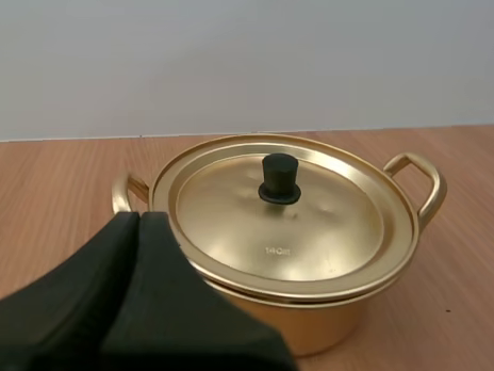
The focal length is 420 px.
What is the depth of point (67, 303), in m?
0.07
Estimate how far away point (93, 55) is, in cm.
45.7
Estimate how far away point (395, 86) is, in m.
0.50
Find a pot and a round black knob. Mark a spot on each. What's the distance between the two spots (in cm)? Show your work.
Pot: pixel (286, 222), depth ≈ 24.9 cm
Round black knob: pixel (279, 190), depth ≈ 26.3 cm
Difference across the image ≈ 1.7 cm
Depth difference = 26.3 − 24.9 = 1.4 cm
Distance = √(difference across the image² + depth difference²) = √(1.7² + 1.4²) = 2.2 cm
